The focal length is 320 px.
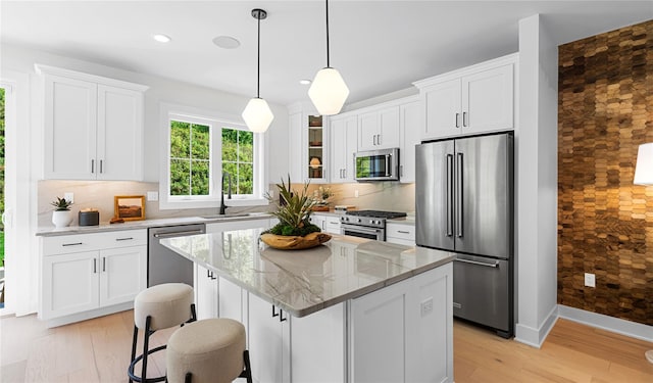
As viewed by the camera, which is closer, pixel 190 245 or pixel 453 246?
pixel 190 245

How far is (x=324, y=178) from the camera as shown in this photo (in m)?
4.99

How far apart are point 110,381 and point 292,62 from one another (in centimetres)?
316

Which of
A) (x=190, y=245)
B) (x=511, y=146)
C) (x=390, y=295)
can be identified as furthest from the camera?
(x=511, y=146)

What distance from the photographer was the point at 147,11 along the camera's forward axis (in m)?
2.50

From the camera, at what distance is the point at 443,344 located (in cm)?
192

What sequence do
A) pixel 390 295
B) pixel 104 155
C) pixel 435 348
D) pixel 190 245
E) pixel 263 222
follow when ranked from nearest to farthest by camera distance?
1. pixel 390 295
2. pixel 435 348
3. pixel 190 245
4. pixel 104 155
5. pixel 263 222

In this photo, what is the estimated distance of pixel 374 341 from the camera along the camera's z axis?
146 cm

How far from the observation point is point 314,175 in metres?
5.00

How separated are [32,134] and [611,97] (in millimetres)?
5439

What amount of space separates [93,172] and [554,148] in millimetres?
4510

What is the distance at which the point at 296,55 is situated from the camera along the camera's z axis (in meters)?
3.32

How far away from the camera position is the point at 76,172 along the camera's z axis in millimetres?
3213

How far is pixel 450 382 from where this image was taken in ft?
6.44

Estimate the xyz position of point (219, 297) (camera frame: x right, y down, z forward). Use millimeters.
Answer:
(-726, 722, 2211)

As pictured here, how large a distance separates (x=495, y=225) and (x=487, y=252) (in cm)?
26

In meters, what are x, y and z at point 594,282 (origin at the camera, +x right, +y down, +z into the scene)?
(2.42, 0.82, 2.93)

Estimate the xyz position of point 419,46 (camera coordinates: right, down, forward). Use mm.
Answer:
(894, -1388, 3111)

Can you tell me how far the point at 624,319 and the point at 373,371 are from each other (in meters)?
2.72

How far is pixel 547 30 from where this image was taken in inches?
108

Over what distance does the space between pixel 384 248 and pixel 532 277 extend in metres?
1.44

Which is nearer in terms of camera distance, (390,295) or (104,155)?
(390,295)

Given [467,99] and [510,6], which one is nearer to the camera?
[510,6]
